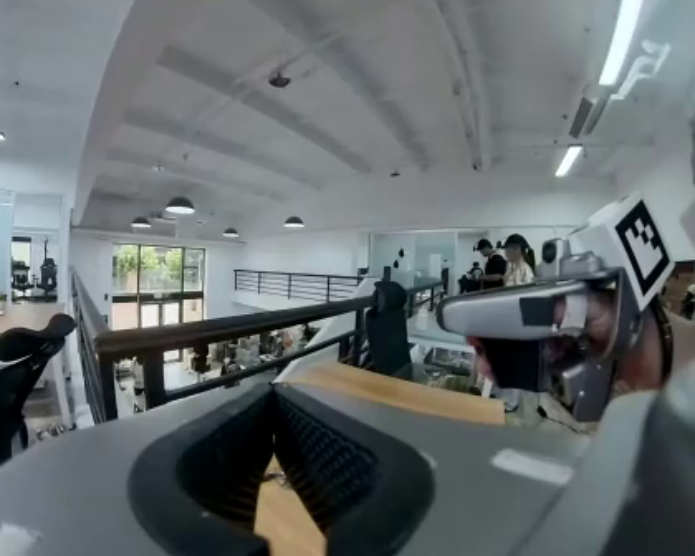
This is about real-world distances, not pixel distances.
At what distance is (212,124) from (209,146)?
0.516 metres

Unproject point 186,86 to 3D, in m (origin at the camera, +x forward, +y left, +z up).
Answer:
(2.367, 2.023, 2.650)

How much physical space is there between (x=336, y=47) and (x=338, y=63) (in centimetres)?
23.6

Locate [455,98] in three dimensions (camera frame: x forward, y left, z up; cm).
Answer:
(283.2, -152.3, 225.2)

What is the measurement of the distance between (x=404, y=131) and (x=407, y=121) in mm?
292

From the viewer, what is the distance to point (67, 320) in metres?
0.530

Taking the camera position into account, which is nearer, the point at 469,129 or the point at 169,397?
the point at 169,397

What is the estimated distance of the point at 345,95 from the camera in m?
3.151

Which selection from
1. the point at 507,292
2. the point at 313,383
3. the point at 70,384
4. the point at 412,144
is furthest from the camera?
the point at 412,144

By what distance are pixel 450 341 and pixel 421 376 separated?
0.524m

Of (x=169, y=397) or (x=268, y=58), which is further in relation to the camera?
(x=268, y=58)

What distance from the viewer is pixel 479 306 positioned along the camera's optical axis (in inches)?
6.83

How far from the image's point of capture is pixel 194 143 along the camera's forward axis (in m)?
3.524

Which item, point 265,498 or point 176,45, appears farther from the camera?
point 176,45

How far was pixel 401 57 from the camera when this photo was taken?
2.370m

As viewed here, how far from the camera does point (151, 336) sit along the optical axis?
575 mm

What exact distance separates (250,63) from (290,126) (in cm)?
138.6

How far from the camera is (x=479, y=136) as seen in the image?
140.82 inches

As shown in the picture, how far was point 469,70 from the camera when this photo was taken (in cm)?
211.9

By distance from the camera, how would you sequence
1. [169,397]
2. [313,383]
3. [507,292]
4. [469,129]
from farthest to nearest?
[469,129], [313,383], [169,397], [507,292]

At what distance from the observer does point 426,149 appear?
492.5cm

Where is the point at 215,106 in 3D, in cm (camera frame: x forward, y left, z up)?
(297.2, 187.2, 267.4)

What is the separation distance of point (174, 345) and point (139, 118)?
14.229 feet
